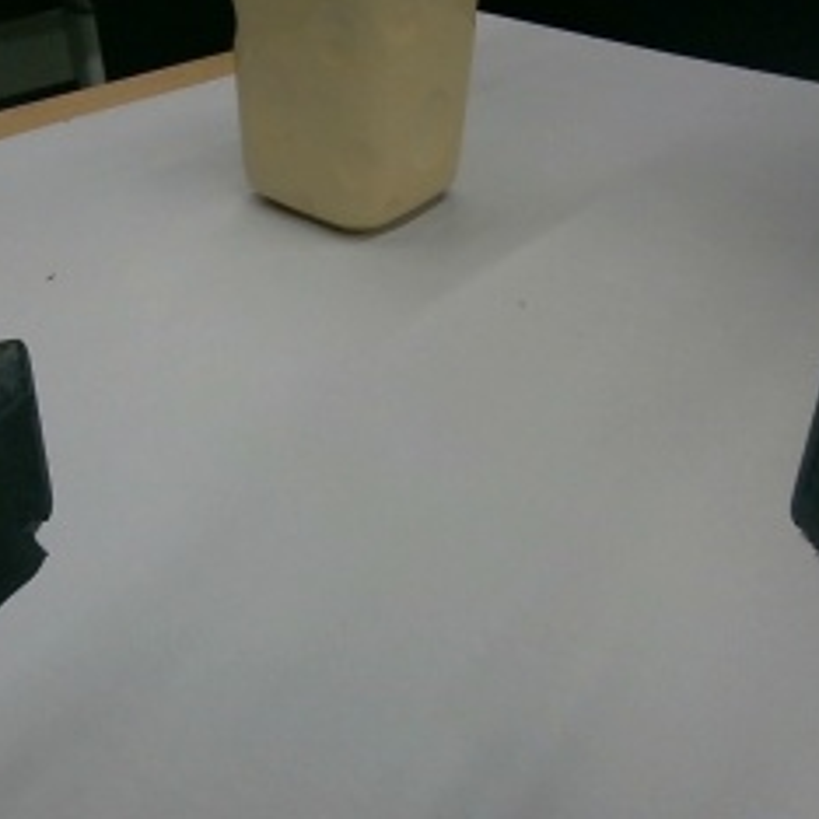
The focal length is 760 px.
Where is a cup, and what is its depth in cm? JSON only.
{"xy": [358, 85], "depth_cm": 28.8}
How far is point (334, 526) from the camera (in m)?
0.207
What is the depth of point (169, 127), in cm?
43.2
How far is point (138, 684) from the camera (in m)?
0.169
